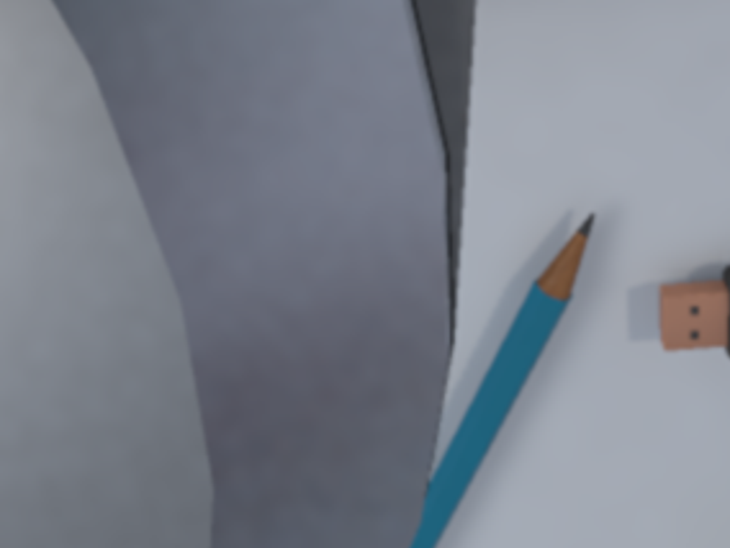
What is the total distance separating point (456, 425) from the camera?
187 mm

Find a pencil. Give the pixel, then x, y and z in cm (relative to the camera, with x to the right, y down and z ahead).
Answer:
(481,428), at (2.3, 2.9, 17.7)

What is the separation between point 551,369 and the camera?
178mm

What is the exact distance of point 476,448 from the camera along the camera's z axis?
180 mm

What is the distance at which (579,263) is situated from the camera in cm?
15.9

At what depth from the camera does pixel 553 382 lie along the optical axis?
17.9cm

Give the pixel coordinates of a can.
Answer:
[55, 173]
